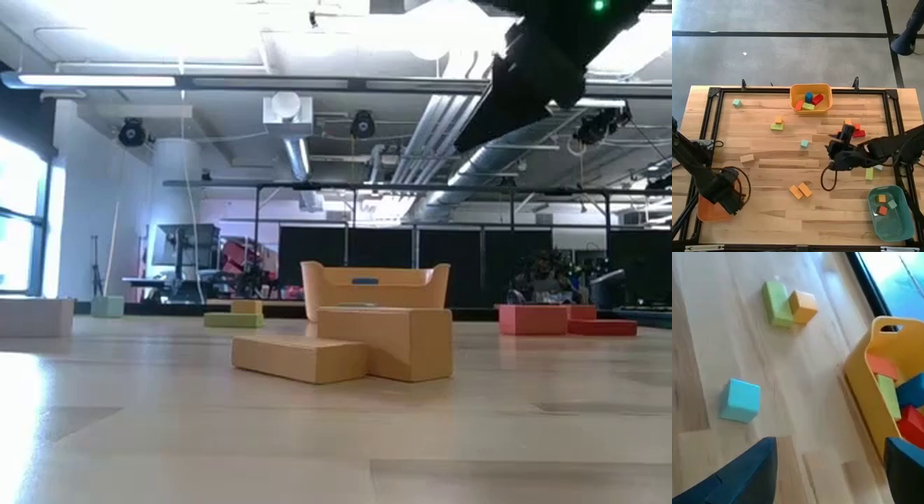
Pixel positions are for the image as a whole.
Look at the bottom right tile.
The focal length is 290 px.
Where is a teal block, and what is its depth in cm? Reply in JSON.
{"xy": [740, 402], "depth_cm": 26.0}
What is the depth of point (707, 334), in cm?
30.8
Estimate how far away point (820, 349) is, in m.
0.393
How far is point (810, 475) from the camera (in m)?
0.300
